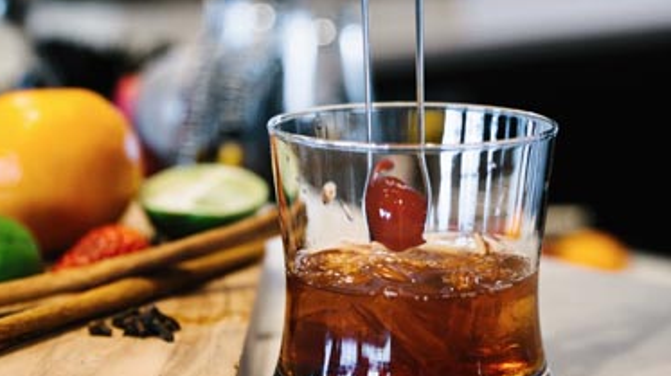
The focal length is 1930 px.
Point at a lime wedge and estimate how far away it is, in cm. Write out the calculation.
Position in the image: (200, 196)
Endpoints: (141, 205), (267, 188)
Apparent size = √((267 - 141)² + (205 - 188)²) = 127 px
True size ≈ 5.0 cm
Depth = focal length × true size / apparent size = 1930 × 5.0 / 127 = 76.0 cm
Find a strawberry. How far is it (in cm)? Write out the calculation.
Position in the image: (103, 245)
Endpoints: (53, 267), (141, 232)
Apparent size = √((141 - 53)² + (267 - 232)²) = 95 px
True size ≈ 3.5 cm
Depth = focal length × true size / apparent size = 1930 × 3.5 / 95 = 71.1 cm
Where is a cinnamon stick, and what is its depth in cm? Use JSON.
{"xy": [81, 276], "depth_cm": 67.8}
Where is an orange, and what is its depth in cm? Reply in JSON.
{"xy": [49, 162], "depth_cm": 75.2}
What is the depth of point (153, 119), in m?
0.95
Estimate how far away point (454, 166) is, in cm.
58.6
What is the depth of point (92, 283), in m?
0.68
